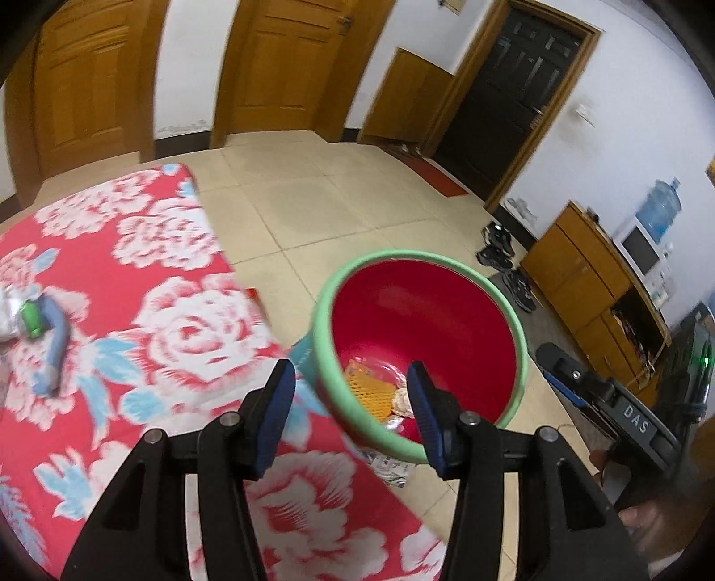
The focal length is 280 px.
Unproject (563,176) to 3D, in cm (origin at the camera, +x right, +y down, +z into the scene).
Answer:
(153.3, -86.8, 142.9)

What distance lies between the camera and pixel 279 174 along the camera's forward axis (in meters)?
1.347

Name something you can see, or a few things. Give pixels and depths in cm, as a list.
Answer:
- worktop (134, 313): 15.2 cm

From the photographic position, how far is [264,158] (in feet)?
4.626

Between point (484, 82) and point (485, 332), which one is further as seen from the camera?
point (484, 82)

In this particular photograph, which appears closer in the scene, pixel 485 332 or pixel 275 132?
pixel 485 332

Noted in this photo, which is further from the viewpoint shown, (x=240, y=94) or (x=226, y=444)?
(x=240, y=94)

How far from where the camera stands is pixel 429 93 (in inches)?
71.43

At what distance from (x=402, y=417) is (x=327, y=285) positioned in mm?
292

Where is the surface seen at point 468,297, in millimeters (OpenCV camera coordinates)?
(153, 2, 345)

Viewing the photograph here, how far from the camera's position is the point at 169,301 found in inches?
6.68

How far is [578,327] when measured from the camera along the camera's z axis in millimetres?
1212

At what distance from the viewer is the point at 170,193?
0.238m

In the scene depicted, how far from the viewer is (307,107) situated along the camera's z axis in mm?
1712

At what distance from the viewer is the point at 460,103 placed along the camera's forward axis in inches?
76.44

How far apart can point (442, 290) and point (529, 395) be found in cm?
98.1

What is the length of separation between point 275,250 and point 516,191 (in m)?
1.891

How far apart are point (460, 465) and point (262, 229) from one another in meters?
1.111
